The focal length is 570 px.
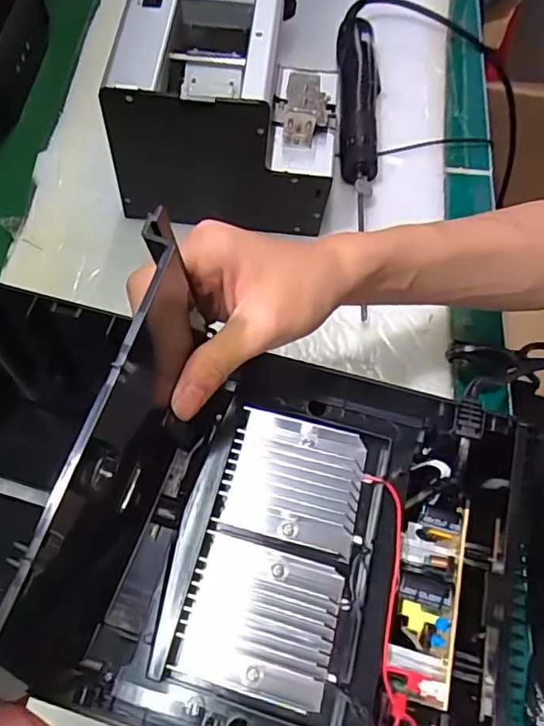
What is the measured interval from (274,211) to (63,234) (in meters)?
0.19

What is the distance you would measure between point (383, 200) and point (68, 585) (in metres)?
0.43

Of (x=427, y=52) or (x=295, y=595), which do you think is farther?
(x=427, y=52)

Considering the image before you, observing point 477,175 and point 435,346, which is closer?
point 435,346

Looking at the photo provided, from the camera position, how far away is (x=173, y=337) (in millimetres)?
267

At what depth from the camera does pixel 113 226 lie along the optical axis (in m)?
0.52

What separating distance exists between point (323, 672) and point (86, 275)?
1.184 ft

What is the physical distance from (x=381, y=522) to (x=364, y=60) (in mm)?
463

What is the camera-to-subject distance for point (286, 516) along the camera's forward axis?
32.3cm

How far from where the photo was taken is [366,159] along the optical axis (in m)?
0.53

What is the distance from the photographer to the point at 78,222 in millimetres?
512

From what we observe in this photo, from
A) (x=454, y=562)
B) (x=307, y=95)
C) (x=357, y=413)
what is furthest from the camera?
(x=307, y=95)

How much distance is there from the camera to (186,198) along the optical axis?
1.606 feet

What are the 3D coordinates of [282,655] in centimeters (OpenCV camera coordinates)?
(0.4, 14.7, 28.5)

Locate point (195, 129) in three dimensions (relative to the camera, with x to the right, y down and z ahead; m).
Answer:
(-0.058, -0.175, 0.421)

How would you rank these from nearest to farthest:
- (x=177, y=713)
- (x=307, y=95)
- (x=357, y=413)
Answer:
(x=177, y=713) < (x=357, y=413) < (x=307, y=95)

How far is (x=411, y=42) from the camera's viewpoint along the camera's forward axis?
2.089ft

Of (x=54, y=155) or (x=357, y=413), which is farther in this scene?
(x=54, y=155)

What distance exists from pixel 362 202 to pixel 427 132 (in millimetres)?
131

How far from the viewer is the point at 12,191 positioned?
584 millimetres

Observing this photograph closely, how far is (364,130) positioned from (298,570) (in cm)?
41.0

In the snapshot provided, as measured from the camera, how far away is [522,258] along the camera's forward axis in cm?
35.4

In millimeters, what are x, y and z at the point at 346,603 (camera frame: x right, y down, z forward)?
(38, 125, 298)
